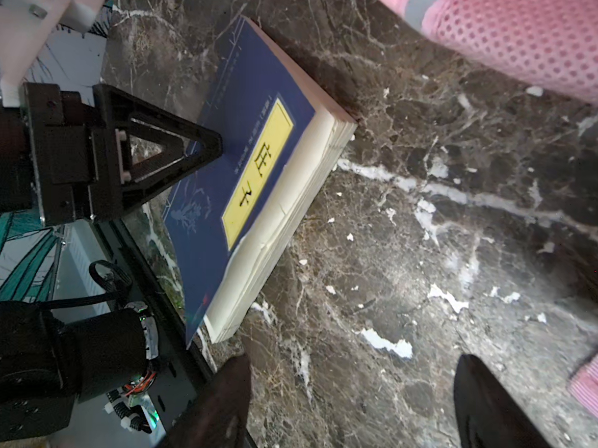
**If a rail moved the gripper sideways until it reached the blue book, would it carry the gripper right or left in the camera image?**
left

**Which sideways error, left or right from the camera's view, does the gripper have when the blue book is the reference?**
right

